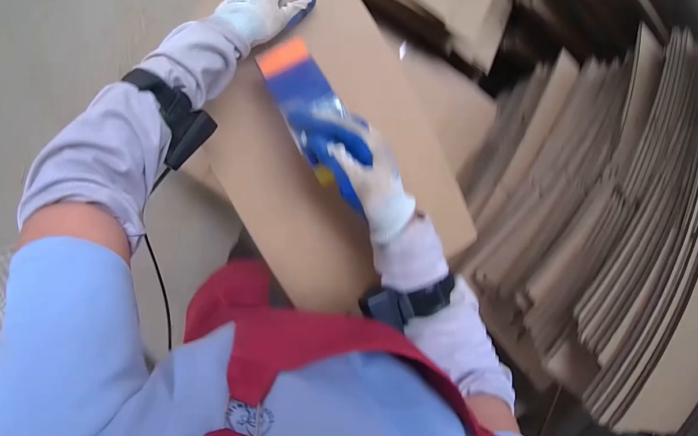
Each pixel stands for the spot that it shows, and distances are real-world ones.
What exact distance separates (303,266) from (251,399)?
27.4cm

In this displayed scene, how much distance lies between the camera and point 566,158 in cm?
67.8

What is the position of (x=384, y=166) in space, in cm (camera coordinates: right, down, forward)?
(3.4, -4.8, 33.0)

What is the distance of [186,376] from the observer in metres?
0.169

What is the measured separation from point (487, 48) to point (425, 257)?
2.501 ft

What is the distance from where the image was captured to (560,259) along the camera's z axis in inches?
20.28

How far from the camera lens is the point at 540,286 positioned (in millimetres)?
516

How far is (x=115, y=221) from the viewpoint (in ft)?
0.702

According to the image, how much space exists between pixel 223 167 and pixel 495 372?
0.413m

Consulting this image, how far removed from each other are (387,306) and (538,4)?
0.891 m

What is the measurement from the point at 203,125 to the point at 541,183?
27.43 inches

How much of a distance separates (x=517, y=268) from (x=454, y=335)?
343 mm

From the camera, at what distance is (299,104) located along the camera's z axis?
0.333 meters

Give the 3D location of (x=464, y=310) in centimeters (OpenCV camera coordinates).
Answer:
(12.5, 9.9, 35.8)

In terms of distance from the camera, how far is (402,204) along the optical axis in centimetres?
33.7

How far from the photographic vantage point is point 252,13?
1.081 ft

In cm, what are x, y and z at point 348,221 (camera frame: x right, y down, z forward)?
(0.0, 0.4, 43.6)

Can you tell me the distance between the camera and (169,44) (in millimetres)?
273
